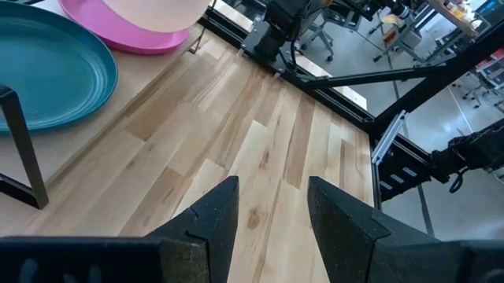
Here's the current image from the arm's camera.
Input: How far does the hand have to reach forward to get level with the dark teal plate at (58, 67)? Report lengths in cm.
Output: 22.3cm
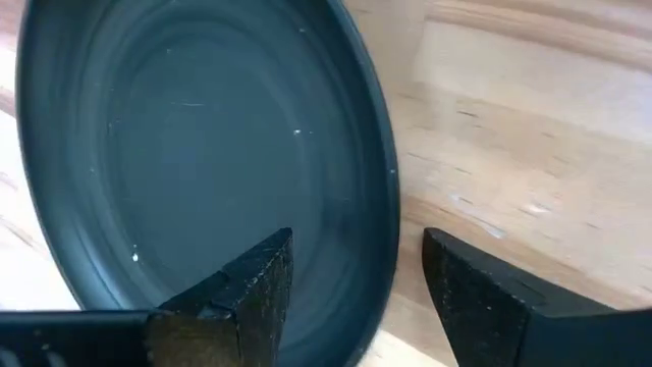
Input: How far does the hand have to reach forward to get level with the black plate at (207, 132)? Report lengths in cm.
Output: 4.6cm
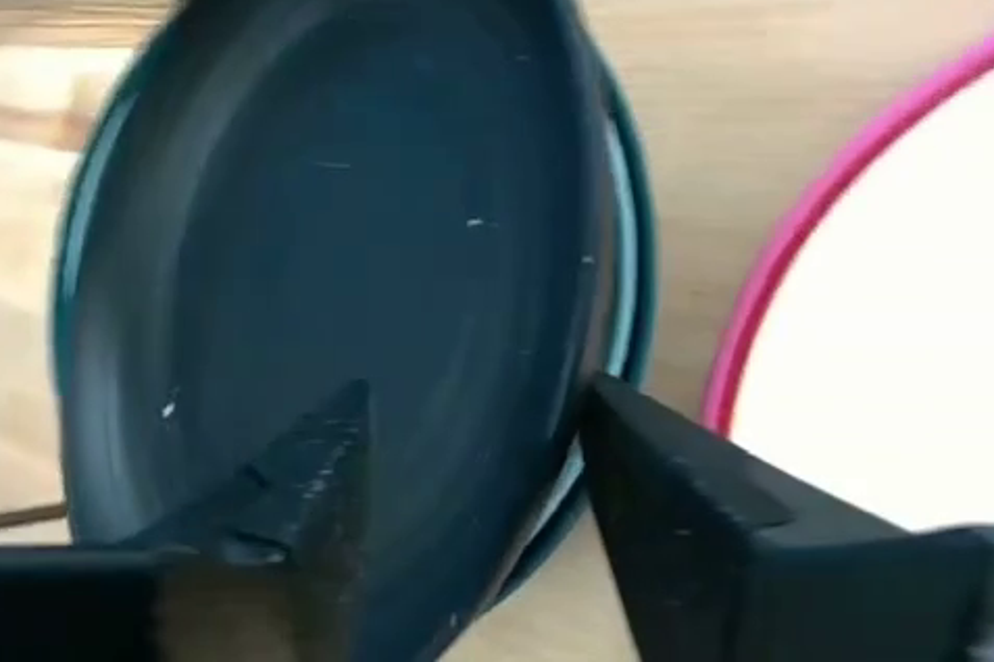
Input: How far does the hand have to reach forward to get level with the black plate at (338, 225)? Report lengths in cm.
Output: 8.1cm
